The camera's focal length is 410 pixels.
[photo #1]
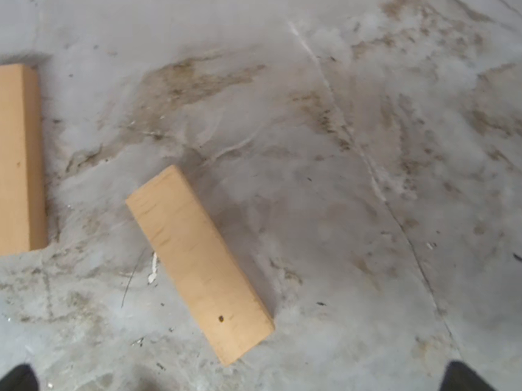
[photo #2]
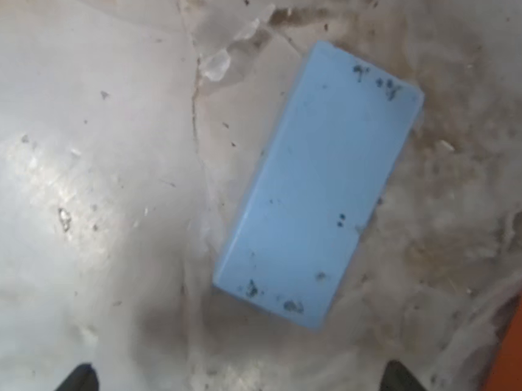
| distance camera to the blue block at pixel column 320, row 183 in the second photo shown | 9.8 centimetres |
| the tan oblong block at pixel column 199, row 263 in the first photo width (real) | 2.6 centimetres |
